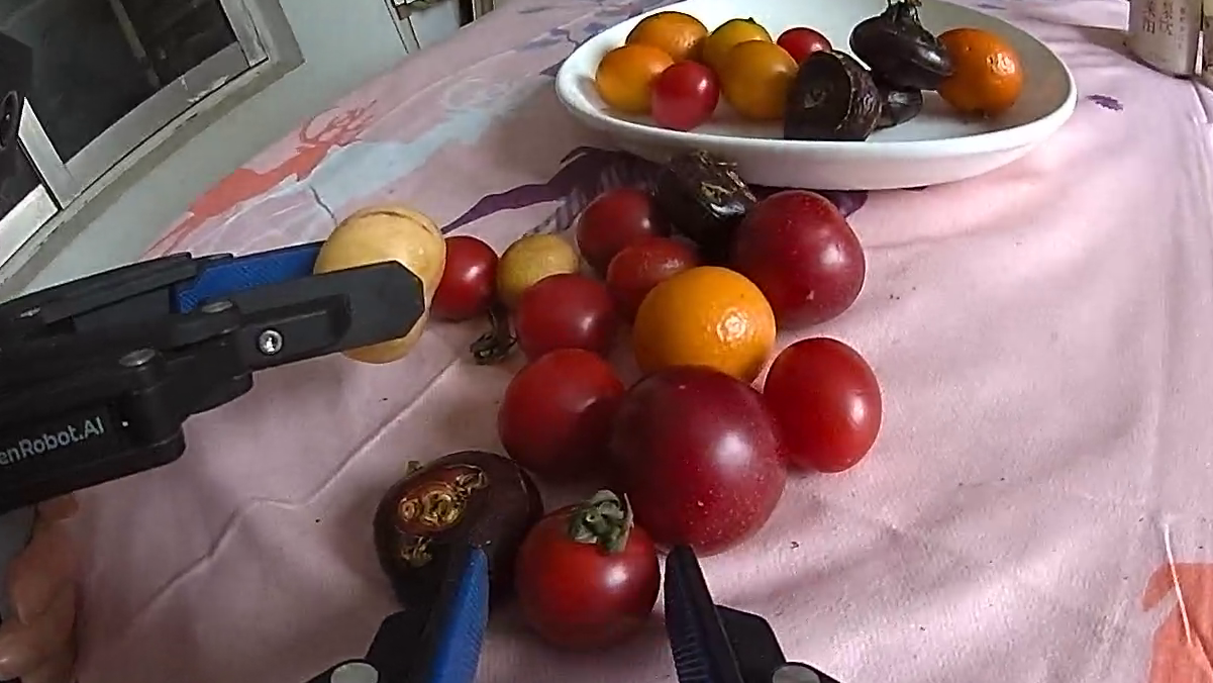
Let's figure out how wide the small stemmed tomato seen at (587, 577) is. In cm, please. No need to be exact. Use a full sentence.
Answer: Measured across, the small stemmed tomato seen at (587, 577) comes to 3 cm.
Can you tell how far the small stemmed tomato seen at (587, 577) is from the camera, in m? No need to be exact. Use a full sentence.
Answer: The camera is separated from the small stemmed tomato seen at (587, 577) by 0.11 m.
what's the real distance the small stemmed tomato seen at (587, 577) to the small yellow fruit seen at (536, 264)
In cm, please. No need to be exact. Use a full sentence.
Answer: The vector from the small stemmed tomato seen at (587, 577) to the small yellow fruit seen at (536, 264) has a length of 11 cm.
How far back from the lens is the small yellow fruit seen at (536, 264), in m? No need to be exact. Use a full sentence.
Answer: The depth of the small yellow fruit seen at (536, 264) is 0.19 m.
